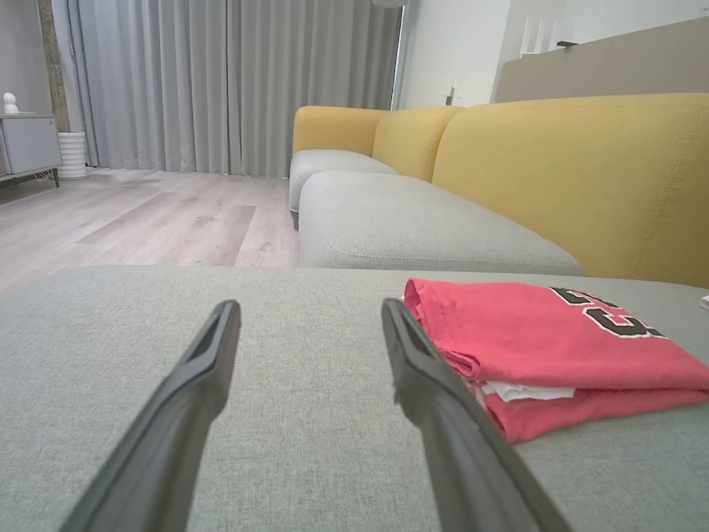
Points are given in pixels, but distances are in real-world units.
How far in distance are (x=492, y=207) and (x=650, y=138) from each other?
0.505m

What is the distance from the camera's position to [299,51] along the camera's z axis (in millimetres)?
3271

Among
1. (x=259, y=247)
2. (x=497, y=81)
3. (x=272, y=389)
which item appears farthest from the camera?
(x=497, y=81)

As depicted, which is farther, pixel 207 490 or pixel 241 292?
pixel 241 292

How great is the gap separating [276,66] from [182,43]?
85.7 cm

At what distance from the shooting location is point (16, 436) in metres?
0.186

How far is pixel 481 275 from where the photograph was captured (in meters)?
0.543

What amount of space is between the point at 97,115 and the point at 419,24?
2.937 meters

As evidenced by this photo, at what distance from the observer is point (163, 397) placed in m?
0.065

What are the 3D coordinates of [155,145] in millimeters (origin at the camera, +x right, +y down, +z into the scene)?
(-1922, -1172, 3308)

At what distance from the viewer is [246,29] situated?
3136mm

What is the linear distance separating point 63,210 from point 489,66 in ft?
7.902

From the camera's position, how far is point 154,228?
1.711 m

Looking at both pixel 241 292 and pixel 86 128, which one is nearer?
pixel 241 292

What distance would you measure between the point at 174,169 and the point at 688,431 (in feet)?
12.745

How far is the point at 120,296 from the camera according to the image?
0.359m

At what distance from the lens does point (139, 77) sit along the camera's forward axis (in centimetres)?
309.3

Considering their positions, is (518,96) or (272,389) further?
(518,96)

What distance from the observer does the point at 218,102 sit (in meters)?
3.289

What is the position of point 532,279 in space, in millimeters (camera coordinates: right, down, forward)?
(247, 20, 535)

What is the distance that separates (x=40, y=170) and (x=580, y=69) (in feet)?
9.639

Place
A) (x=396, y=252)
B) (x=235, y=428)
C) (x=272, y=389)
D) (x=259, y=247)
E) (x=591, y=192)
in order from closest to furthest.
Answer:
(x=235, y=428), (x=272, y=389), (x=396, y=252), (x=591, y=192), (x=259, y=247)

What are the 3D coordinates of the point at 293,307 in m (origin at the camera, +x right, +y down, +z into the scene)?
(-0.062, 0.042, 0.359)
